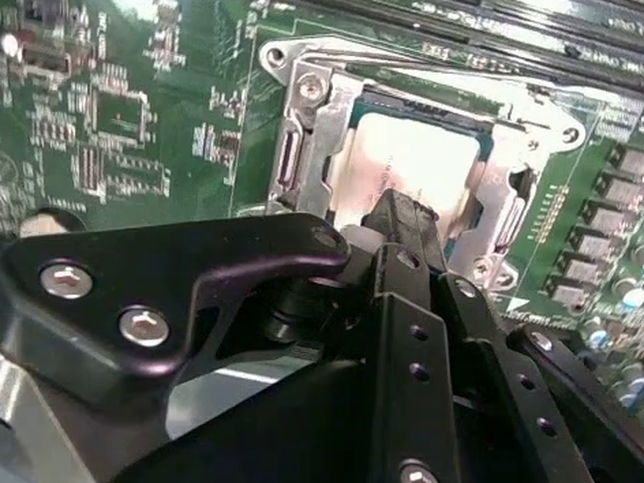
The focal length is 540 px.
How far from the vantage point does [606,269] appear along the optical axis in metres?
0.190

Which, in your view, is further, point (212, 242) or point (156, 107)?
point (156, 107)

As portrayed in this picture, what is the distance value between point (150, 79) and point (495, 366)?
13.5 cm

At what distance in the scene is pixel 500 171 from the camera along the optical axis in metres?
0.162

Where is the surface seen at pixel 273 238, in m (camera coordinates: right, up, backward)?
(-0.009, 0.001, -0.105)

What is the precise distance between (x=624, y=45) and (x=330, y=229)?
0.108 meters

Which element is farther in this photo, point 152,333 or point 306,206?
point 306,206

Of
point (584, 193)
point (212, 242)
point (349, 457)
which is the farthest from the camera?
point (584, 193)

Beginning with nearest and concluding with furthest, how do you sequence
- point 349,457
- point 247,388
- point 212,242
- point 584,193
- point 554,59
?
point 349,457
point 212,242
point 554,59
point 584,193
point 247,388

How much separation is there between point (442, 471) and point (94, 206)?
16.5 centimetres

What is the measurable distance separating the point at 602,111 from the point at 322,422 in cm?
14.1

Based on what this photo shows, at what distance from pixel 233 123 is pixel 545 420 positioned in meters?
0.131

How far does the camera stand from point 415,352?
0.085 metres

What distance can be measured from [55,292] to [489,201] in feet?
0.422

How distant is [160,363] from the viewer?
6.7cm

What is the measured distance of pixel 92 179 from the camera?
0.624 ft

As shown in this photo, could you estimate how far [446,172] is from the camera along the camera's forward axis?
16.9cm

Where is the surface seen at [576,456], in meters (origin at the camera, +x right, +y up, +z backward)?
(0.038, -0.032, -0.078)

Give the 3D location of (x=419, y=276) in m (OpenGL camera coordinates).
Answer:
(0.022, -0.008, -0.121)

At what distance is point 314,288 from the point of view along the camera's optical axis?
110 mm

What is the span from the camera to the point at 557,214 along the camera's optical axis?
0.181m

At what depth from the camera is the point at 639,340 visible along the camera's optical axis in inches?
8.04
